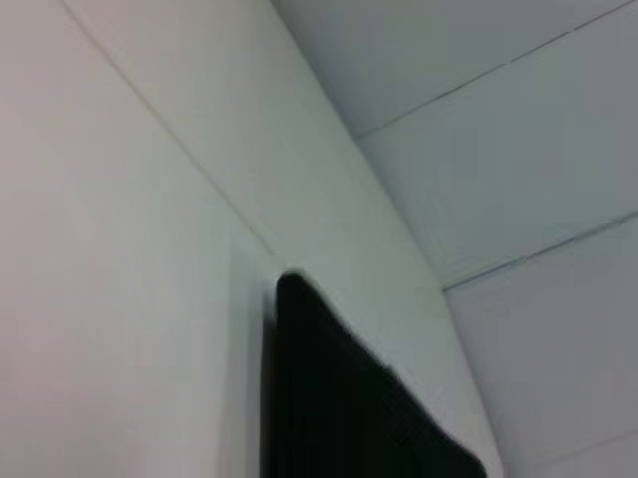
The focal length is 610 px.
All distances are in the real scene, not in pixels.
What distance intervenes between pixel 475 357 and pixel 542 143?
0.376 meters

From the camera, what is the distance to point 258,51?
0.600 metres

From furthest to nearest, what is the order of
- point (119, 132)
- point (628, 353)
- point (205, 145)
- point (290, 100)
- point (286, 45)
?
point (628, 353)
point (286, 45)
point (290, 100)
point (205, 145)
point (119, 132)

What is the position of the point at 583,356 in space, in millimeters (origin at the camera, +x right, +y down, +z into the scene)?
(428, 180, 967)

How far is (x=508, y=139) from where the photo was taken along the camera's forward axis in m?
1.007

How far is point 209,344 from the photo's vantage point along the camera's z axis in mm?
258

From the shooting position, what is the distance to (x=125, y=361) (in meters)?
0.200

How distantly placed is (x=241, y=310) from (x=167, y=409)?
9.6 centimetres

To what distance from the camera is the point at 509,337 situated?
104.1 centimetres

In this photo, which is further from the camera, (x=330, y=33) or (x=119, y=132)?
(x=330, y=33)

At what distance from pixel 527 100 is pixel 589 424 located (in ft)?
1.657

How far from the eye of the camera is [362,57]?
93.1cm

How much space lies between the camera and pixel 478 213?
1.077m

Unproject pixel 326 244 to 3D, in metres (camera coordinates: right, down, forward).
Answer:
(0.012, 0.002, 0.521)

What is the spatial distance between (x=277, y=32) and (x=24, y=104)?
0.591 meters

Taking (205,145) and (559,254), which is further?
(559,254)

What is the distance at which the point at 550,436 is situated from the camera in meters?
0.917

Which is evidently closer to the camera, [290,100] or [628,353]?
[290,100]

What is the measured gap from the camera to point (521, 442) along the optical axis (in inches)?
36.61

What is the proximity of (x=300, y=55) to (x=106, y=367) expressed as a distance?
73.3cm

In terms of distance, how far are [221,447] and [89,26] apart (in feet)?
0.646

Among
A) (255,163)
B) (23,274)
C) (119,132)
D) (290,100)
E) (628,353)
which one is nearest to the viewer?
(23,274)

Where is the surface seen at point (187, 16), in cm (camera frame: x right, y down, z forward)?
(-8.8, -16.1, 43.5)
